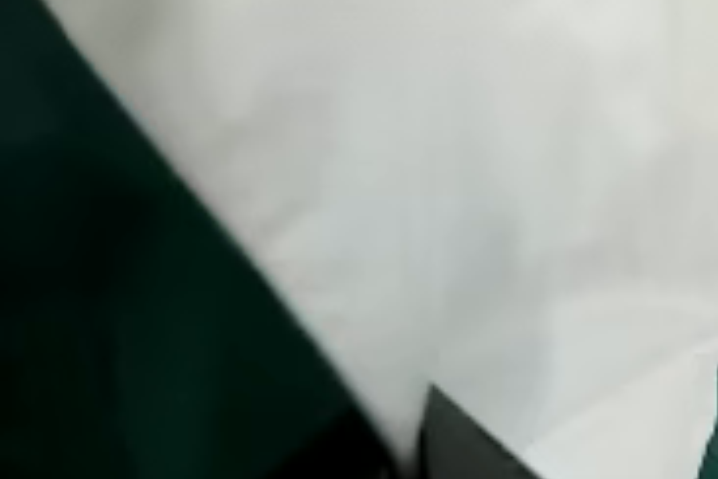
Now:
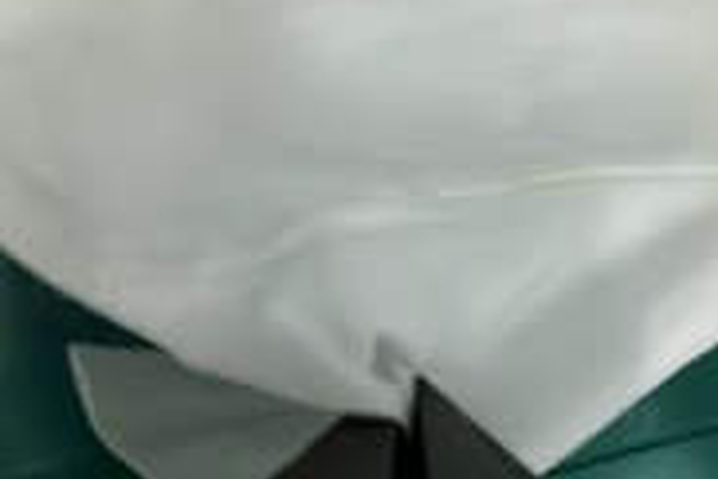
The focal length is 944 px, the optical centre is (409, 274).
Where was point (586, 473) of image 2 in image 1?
out of view
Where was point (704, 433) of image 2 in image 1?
out of view
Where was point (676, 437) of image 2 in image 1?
out of view
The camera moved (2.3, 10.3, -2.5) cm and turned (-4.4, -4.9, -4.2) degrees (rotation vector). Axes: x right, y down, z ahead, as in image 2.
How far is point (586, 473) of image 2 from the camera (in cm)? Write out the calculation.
Match in image 1: out of view, so can't triangulate
Depth by eye ≈ 42.3 cm
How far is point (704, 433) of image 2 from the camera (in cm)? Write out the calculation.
Match in image 1: out of view, so can't triangulate
Depth by eye ≈ 44.4 cm
